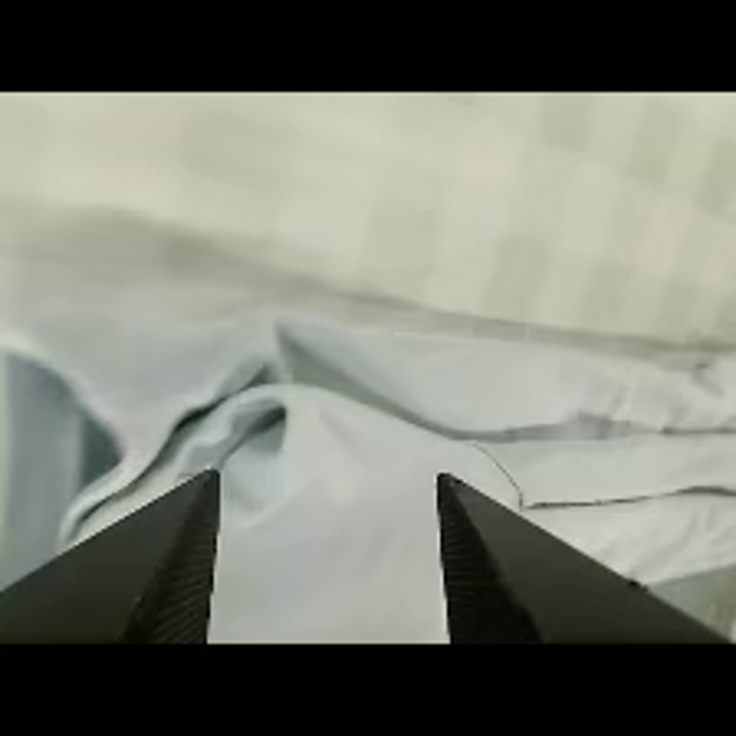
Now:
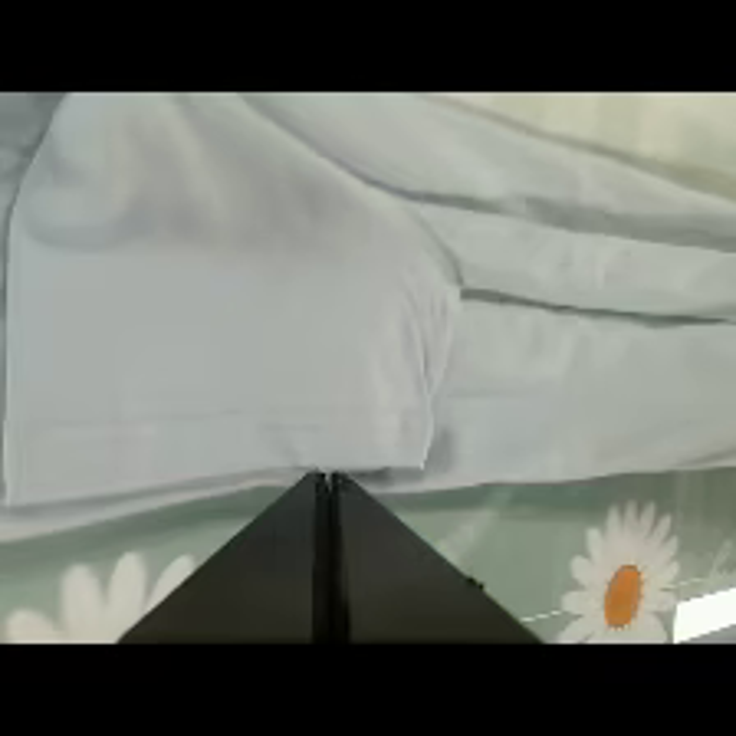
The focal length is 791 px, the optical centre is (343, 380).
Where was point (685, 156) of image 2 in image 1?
[727, 343]
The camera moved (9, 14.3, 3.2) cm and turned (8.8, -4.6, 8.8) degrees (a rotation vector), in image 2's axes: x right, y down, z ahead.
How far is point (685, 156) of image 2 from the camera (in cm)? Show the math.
Match in image 1: (727, 343)
Lens distortion: small
Corrected for the turn = (727, 343) rotated by (-8.8, 4.6, -8.8) degrees = (807, 399)
Parallax in y = 399 - 156 = 243 px
Pixels from centre = 399 - 380 = 19 px
Depth = (focal length * move down - pixels from centre * move ahead) / parallax = (791 * 14.3 - 19 * 3.2) / 243 = (11311.3 - 60.8) / 243 = 11250.5 / 243 = 46.3 cm
